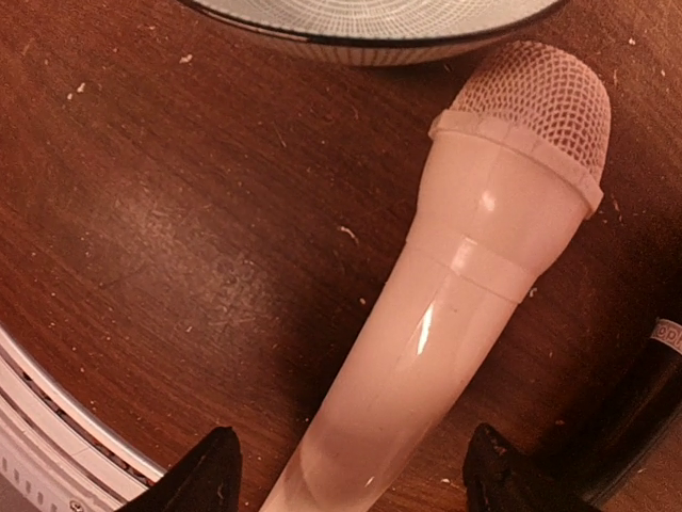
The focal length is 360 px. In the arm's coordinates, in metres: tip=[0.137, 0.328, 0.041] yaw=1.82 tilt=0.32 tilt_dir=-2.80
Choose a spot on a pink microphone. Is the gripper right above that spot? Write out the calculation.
Pink microphone: at (458, 277)
Going straight down, the gripper lands at: (352, 447)
Offset right in the picture ≈ 0.026 m
Offset up in the picture ≈ 0.049 m
Picture right, in the arm's axes = (cos(yaw), sin(yaw)) = (cos(1.82), sin(1.82)) = (-0.247, 0.969)
Picture up, in the arm's axes = (-sin(yaw), cos(yaw)) = (-0.969, -0.247)
Move = offset right × picture right + offset up × picture up = 0.026 × (-0.247, 0.969) + 0.049 × (-0.969, -0.247) = (-0.054, 0.013) m
New position = tip + move = (0.137, 0.328) + (-0.054, 0.013) = (0.083, 0.341) m
Length of the move = √((-0.054)² + 0.013²) = 0.056 m
Lined up (within 0.02 m)? 0.056 ≥ 0.02, so no
